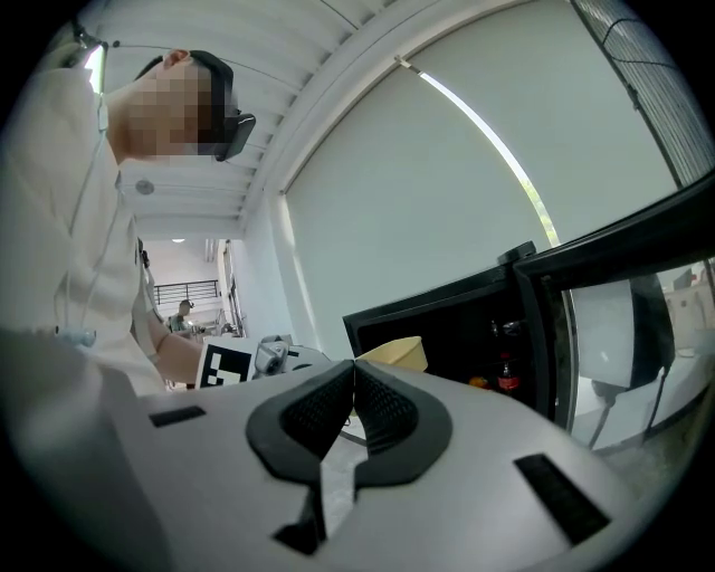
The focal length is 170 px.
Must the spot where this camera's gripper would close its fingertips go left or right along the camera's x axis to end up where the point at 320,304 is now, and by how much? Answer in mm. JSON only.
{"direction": "left", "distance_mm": 339}

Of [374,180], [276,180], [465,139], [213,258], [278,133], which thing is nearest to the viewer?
[465,139]

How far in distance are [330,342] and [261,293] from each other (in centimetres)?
115.5

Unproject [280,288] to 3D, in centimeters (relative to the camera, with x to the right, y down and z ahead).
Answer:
(-74.5, 7.2, 155.7)

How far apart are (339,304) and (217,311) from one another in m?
7.595

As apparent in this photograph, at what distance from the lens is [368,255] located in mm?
1103

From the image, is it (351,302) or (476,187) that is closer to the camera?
(476,187)

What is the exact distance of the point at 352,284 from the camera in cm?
122.4

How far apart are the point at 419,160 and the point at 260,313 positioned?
7.883 feet

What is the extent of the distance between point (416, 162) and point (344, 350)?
1.440 metres

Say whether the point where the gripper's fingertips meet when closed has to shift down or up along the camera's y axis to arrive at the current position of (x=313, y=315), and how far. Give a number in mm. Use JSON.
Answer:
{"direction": "down", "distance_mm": 284}

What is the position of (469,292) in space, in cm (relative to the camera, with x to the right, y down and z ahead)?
(16.7, 1.6, 22.5)

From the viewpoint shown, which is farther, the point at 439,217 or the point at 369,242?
the point at 369,242

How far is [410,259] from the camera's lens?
2.997 ft

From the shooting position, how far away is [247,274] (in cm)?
240.3

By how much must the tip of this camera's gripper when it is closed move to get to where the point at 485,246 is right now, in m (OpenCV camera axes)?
(0.587, -0.213, 0.548)

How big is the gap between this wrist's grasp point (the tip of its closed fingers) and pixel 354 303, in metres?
1.129

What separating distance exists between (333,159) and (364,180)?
442 millimetres

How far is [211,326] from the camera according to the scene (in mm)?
5636

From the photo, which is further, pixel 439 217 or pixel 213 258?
pixel 213 258

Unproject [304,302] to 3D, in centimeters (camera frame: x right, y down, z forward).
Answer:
(-52.6, 20.5, 161.7)

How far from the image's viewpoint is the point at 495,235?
2.026 ft

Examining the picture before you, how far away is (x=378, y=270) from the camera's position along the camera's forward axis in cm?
106.5

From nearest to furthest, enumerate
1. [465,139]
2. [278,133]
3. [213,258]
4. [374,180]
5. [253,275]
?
[465,139]
[374,180]
[278,133]
[253,275]
[213,258]

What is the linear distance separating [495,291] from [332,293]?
1253mm

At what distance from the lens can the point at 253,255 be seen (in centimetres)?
212.0

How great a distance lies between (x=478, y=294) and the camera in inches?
8.57
